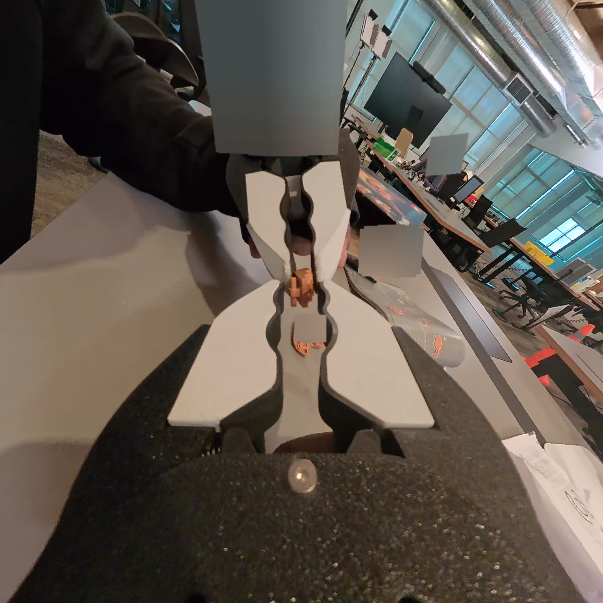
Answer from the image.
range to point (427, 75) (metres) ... 4.0
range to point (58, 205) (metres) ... 1.2
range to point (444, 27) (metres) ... 4.9
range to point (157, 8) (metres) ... 1.8
